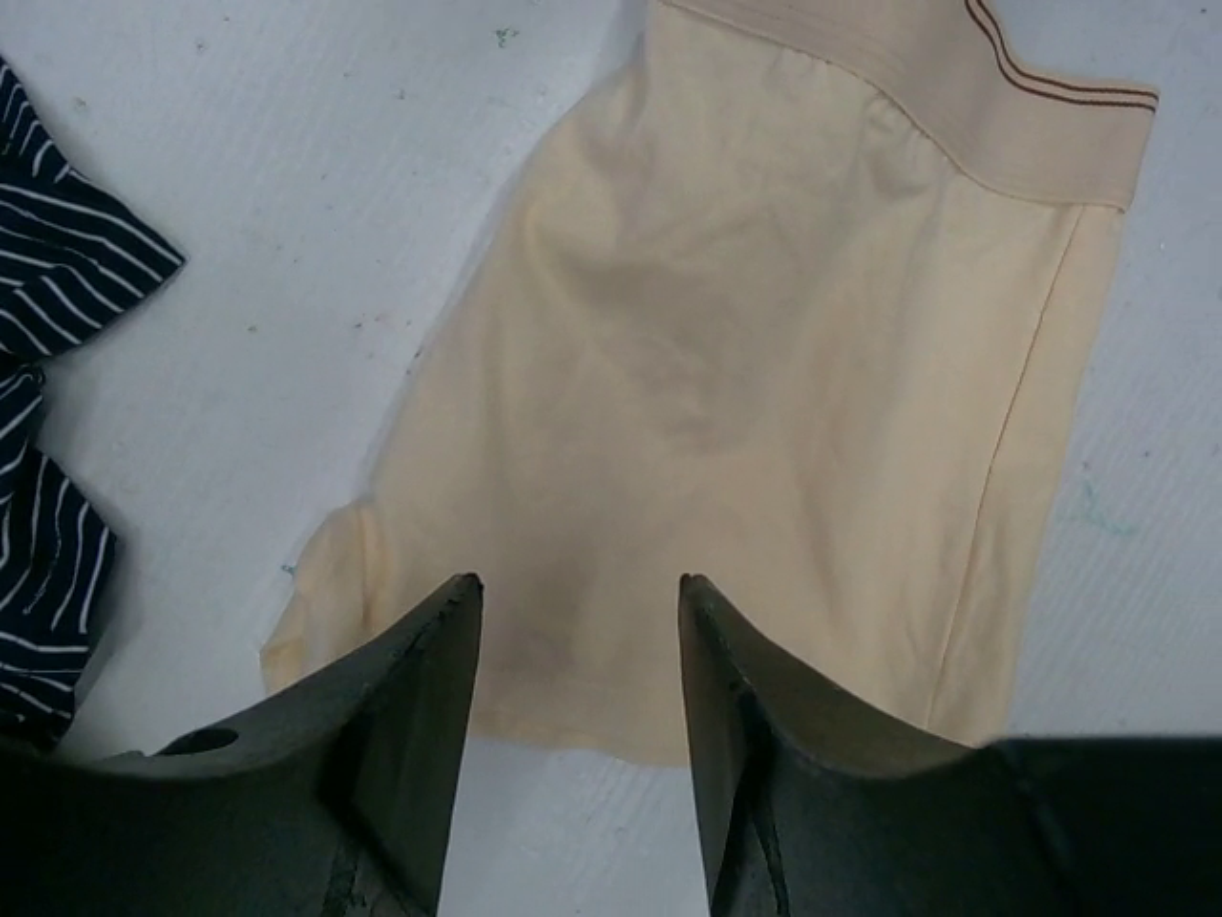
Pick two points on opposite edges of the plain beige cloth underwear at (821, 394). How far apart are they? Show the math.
Physical size ≈ 18.6 cm
Opposite edges: (456, 303), (1061, 454)
Size in the image = sqrt((1061 - 456)^2 + (454 - 303)^2) = 624 px
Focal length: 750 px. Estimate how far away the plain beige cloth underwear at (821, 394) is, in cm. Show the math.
Distance = focal length * physical size / size in the image = 750 * 18.6 / 624 = 22.4 cm
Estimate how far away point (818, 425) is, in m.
0.214
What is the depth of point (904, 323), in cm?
21.9
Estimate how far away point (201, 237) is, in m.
0.198
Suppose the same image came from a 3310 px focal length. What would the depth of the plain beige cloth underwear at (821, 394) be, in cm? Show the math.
Distance = focal length * physical size / size in the image = 3310 * 18.6 / 624 = 98.7 cm
